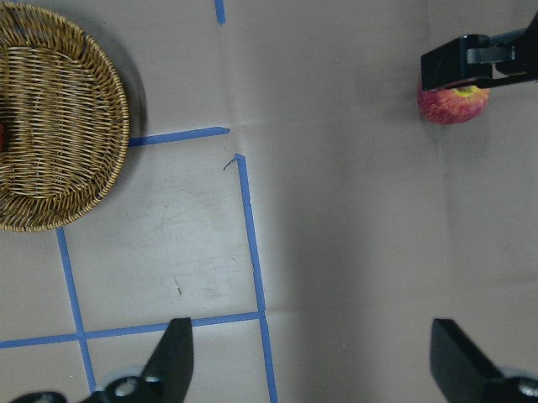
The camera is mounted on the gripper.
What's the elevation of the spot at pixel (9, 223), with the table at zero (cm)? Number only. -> 3.4
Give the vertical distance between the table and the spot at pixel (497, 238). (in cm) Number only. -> 0.0
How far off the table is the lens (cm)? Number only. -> 47.2
